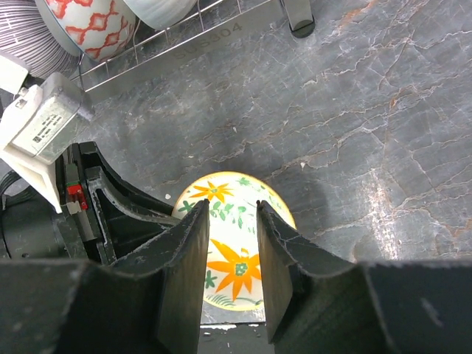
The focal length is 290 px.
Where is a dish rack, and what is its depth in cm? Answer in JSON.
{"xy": [156, 58], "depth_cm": 24.5}
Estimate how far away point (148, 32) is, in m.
0.33
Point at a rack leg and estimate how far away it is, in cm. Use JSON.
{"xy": [302, 29], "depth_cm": 26.7}
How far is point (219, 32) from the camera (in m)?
0.23
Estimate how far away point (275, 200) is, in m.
0.24
